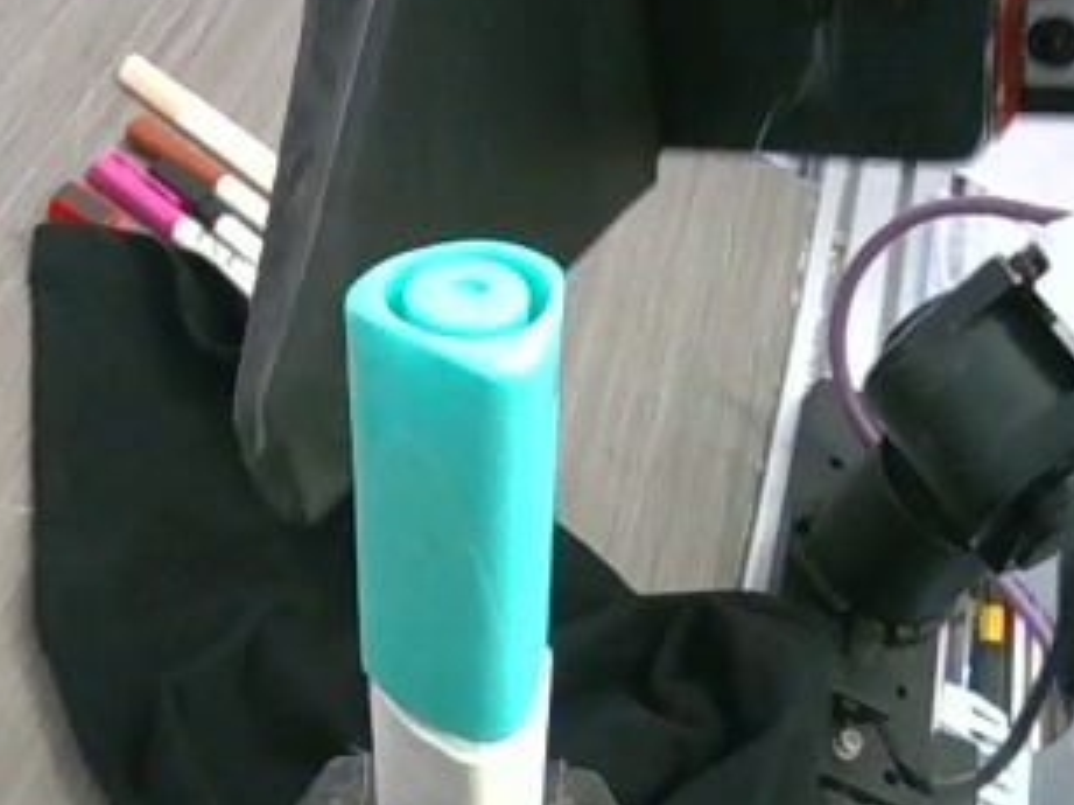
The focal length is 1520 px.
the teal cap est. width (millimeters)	12
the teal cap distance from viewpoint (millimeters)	80
